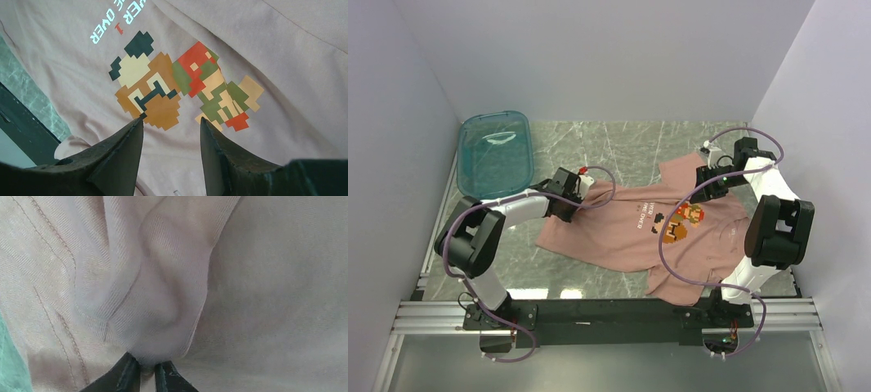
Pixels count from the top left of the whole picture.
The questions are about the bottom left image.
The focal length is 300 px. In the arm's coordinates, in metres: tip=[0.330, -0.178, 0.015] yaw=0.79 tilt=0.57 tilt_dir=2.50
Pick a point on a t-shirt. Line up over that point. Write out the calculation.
T-shirt: pixel (283, 287)
Going straight down, the gripper lands at: (147, 355)
Offset right in the image ≈ 0.062 m
Offset up in the image ≈ 0.036 m
Image right, in the arm's axes = (cos(yaw), sin(yaw)) = (cos(0.79), sin(0.79)) = (0.704, 0.710)
Image up, in the arm's axes = (-sin(yaw), cos(yaw)) = (-0.710, 0.704)
Move = offset right × image right + offset up × image up = 0.062 × (0.704, 0.710) + 0.036 × (-0.710, 0.704) = (0.018, 0.069) m
Target = tip + move = (0.330, -0.178) + (0.018, 0.069) = (0.348, -0.109) m
Distance to move = √(0.018² + 0.069²) = 0.071 m
Lined up already (within 0.02 m)? 0.071 ≥ 0.02, so no
